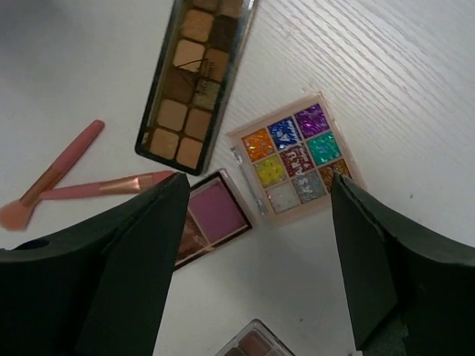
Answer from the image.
How far back from the lens is the multicolour palette @ (289, 152)?
[A] 23.3 centimeters [B] 16.4 centimeters
A
Width of the multicolour palette @ (289, 152) please.
[A] 6.7 centimeters [B] 13.0 centimeters
A
Judging from the image, how far is the multicolour palette @ (289, 152) from the brown eyeshadow palette @ (214, 5)?
[A] 18.7 centimeters [B] 10.8 centimeters
B
